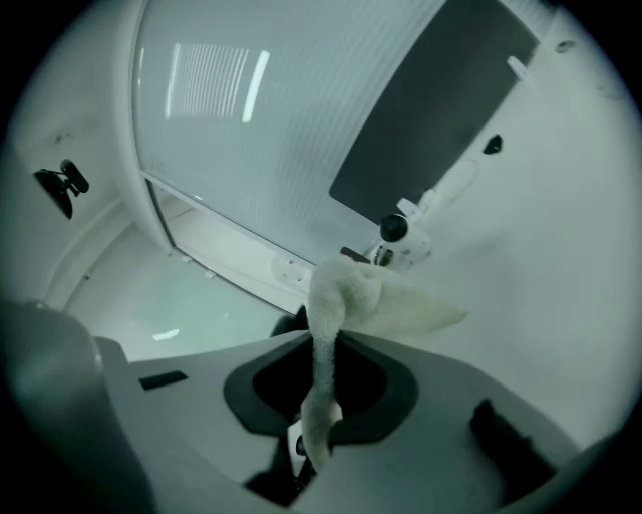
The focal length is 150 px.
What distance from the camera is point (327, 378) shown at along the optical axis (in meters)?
0.091

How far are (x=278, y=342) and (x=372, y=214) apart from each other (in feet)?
1.474

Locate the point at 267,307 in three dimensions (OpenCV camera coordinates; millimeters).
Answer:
(-605, 559, 1549)

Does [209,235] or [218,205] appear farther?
[209,235]

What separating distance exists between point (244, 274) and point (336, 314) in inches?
75.02

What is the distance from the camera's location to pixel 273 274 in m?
1.857

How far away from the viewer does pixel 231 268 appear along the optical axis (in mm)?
1673

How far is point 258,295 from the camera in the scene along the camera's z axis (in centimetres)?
162.5

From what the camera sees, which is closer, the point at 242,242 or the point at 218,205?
the point at 218,205

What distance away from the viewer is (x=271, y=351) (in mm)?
71

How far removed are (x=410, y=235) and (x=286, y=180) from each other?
44.5 centimetres

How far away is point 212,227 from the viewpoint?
1.822 meters

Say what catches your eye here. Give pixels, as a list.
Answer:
- kettle (290, 324)
- cloth (345, 293)

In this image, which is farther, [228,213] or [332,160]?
[228,213]

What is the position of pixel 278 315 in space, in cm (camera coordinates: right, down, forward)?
(-48.3, 64.3, 154.6)

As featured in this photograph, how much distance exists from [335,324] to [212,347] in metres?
1.641

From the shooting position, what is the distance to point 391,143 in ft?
1.003

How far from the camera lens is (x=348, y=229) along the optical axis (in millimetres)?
574
